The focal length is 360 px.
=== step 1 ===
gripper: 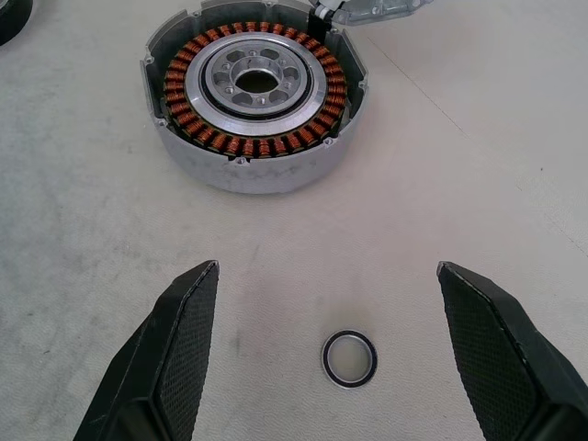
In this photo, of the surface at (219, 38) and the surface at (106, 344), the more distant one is the surface at (219, 38).
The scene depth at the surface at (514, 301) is 0.078 m.
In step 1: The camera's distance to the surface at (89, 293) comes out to 0.138 m.
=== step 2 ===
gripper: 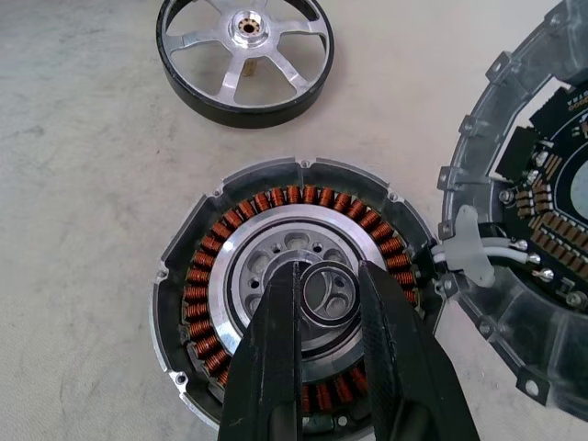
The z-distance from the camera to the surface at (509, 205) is 0.095 m.
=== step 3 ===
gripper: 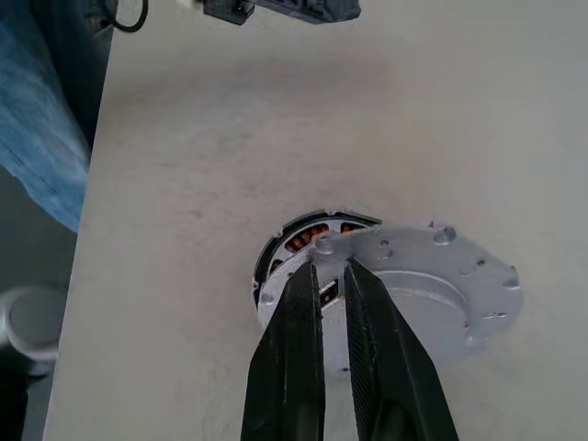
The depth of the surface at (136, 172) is 0.255 m.
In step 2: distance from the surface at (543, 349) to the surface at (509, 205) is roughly 0.036 m
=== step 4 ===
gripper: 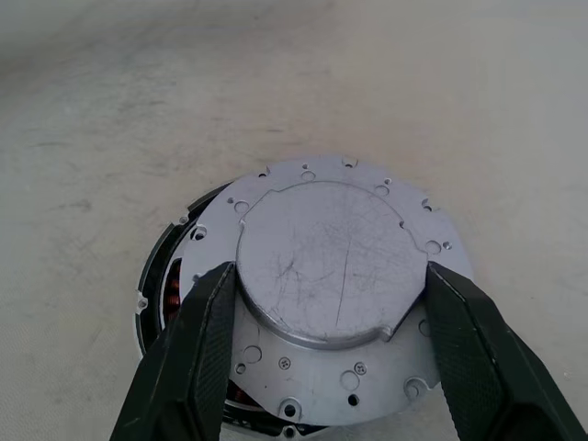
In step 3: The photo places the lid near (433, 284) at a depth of 0.106 m.
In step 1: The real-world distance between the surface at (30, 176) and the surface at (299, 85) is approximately 0.124 m.
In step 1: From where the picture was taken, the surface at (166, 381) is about 0.065 m away.
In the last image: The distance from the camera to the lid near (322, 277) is 0.099 m.
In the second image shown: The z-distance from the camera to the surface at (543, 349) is 0.080 m.
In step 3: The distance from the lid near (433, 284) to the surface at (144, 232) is 0.180 m.
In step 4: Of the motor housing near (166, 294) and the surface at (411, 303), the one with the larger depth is the motor housing near (166, 294).
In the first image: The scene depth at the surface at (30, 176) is 0.156 m.
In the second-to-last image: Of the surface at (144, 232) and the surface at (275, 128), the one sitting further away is the surface at (275, 128).
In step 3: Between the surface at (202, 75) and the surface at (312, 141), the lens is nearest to the surface at (312, 141).
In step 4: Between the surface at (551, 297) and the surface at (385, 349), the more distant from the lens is the surface at (551, 297).
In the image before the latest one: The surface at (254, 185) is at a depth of 0.243 m.
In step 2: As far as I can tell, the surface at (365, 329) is 0.082 m from the camera.
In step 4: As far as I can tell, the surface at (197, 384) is 0.065 m from the camera.
